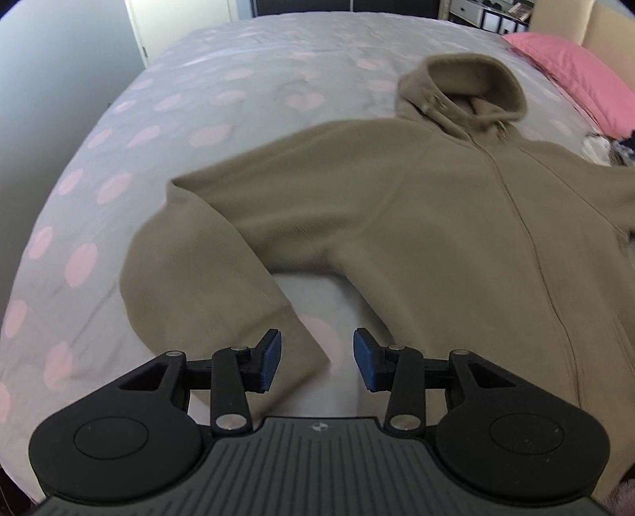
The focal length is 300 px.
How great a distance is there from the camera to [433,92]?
383 mm

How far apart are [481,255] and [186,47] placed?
122.4 cm

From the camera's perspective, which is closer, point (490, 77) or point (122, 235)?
point (122, 235)

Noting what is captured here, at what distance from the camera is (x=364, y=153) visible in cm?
37.5

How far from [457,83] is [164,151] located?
1.842ft

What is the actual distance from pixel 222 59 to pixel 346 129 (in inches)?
23.74

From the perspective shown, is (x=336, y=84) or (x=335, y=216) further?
(x=336, y=84)

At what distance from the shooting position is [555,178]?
0.368 m

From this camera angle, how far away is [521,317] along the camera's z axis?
26.3cm

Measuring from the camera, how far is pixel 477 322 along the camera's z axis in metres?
0.262

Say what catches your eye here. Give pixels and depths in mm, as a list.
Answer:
- bed (237,95): 535 mm
- tan zip hoodie (417,222): 321 mm

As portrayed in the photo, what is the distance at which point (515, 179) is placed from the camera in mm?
364

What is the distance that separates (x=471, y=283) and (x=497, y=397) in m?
0.249

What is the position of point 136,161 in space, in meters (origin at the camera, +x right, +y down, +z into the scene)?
(-0.332, -0.185, 0.438)

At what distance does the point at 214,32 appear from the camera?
92.3 centimetres

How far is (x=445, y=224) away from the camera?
1.050 ft

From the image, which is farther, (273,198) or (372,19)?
(372,19)

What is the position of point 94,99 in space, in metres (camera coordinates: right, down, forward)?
(-1.419, -1.039, 1.231)
